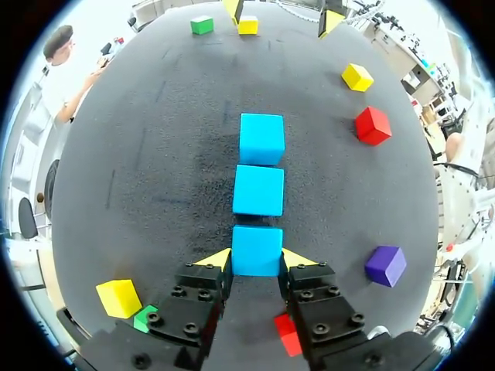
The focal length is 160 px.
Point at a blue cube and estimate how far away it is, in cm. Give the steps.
Pixel: (261, 143)
Opposite edges: (240, 139), (284, 139)
Size in pixels = 284 - 240 = 44 px
True size: about 3.0 cm
Distance from the camera = focal length * true size / size in pixels = 160 * 3.0 / 44 = 10.9 cm
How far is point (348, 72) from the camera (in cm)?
15.5
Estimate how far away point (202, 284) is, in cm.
6.6
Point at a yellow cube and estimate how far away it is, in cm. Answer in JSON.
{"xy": [358, 79], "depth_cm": 14.5}
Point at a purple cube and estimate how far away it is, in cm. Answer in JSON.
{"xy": [385, 267], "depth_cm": 9.7}
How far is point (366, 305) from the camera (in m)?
0.113
